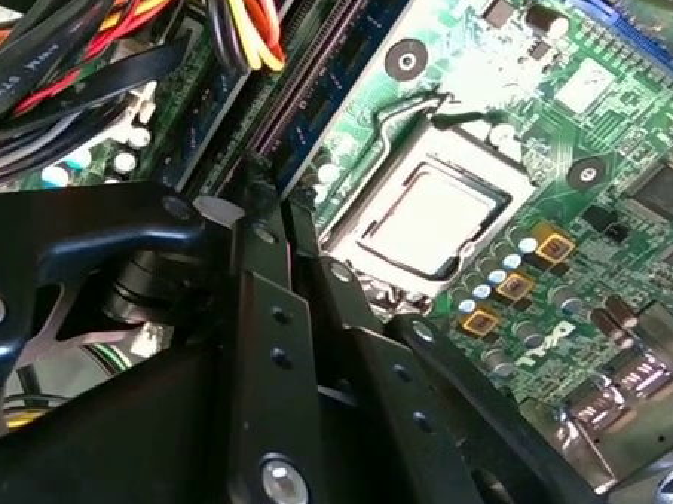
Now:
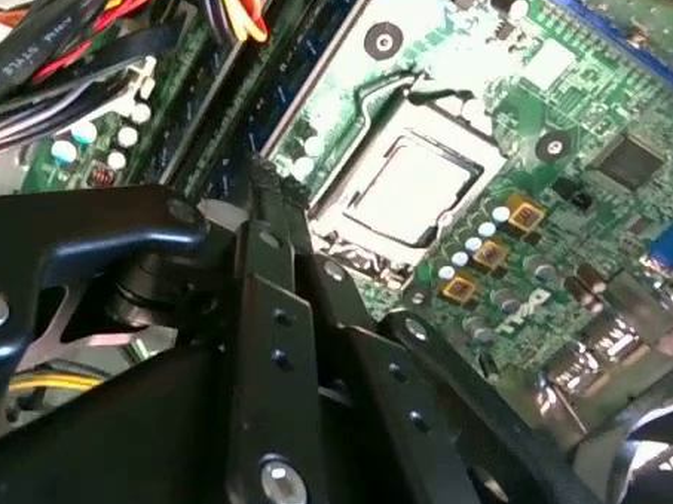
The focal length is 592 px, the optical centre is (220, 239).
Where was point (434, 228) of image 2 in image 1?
[455, 259]
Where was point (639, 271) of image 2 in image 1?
[672, 303]
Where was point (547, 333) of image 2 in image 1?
[570, 366]
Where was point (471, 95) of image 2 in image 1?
[500, 119]
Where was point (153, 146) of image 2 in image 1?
[154, 169]
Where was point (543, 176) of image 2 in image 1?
[573, 204]
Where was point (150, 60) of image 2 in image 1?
[150, 83]
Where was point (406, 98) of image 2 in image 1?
[429, 122]
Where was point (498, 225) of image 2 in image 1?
[524, 256]
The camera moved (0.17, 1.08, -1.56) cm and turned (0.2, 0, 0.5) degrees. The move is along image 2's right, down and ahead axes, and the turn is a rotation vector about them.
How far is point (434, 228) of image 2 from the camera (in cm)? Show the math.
Same point in image 1: (455, 259)
Lens distortion: small
Without the rotation = (455, 259) rotated by (-0.2, 0, -0.5) degrees = (455, 259)
Parallax in y = 259 − 228 = 31 px
Pixels from centre = 259 − 239 = 20 px
Depth = (focal length × move down − pixels from centre × move ahead) / parallax = (592 × 1.08 − 20 × (-1.56)) / 31 = (639.36 − (-31.2)) / 31 = 670.56 / 31 = 21.6 cm
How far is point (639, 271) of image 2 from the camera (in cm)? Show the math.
Same point in image 1: (672, 303)
Lens distortion: too large to triangulate
Estimated depth ≈ 23.2 cm
